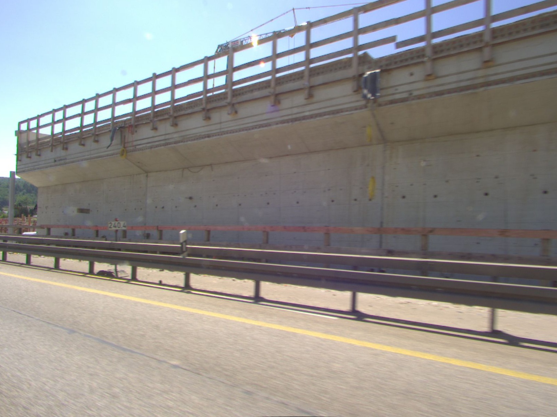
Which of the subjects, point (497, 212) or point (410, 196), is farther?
point (410, 196)

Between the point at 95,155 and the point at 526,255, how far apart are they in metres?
15.9

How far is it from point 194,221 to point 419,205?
325 inches

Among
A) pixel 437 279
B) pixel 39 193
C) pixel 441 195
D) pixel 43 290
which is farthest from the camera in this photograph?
pixel 39 193

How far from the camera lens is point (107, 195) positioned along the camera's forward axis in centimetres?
1675

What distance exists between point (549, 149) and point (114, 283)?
33.2 feet

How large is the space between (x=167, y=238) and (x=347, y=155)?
825 centimetres

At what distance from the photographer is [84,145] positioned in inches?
618

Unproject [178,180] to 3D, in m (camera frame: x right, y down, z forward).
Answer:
(-3.94, -1.05, 13.81)

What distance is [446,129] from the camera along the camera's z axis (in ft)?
26.5

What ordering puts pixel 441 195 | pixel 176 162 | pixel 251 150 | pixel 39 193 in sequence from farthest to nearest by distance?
pixel 39 193 → pixel 176 162 → pixel 251 150 → pixel 441 195

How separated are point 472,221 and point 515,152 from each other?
1.72 meters

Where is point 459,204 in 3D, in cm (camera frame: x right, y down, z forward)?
(436, -10, 803)

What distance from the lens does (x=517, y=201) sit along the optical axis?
738 cm

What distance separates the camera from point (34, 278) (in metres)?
8.90

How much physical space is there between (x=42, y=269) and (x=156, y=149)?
518cm

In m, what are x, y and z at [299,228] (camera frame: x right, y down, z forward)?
(0.56, 0.50, 8.69)

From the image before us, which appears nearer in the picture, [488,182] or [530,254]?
[530,254]

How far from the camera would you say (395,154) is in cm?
892

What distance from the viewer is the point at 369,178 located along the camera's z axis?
9.30 metres

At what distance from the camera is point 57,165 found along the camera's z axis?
1720 centimetres

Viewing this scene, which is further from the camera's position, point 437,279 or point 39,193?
point 39,193

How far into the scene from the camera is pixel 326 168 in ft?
33.1
